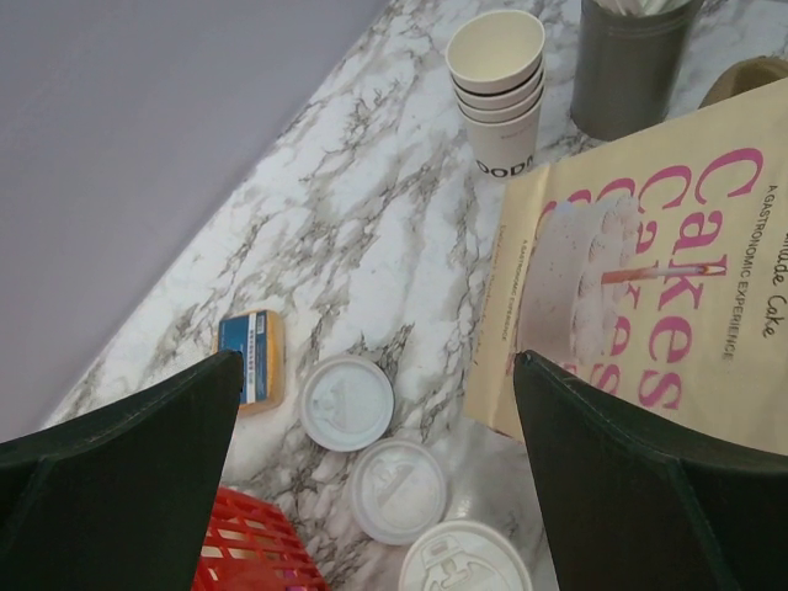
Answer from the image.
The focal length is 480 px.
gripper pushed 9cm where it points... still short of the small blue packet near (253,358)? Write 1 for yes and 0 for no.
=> 1
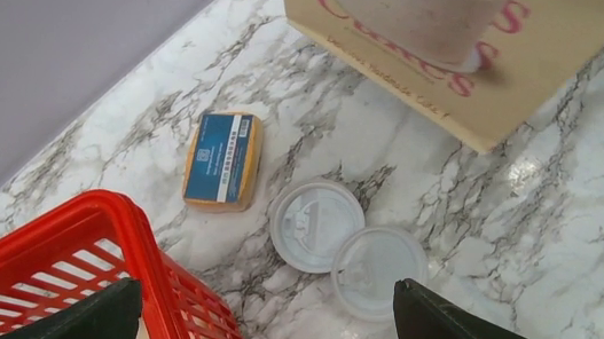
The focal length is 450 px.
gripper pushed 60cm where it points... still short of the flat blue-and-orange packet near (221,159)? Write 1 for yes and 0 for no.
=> 0
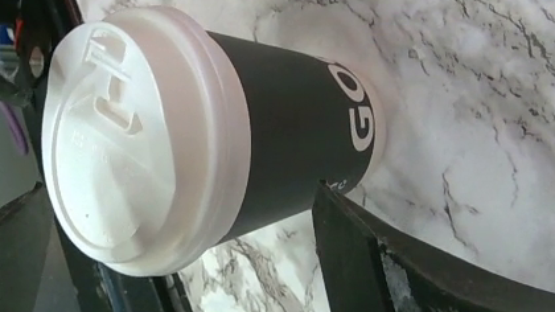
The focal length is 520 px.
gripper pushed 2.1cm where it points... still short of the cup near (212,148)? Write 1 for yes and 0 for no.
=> 0
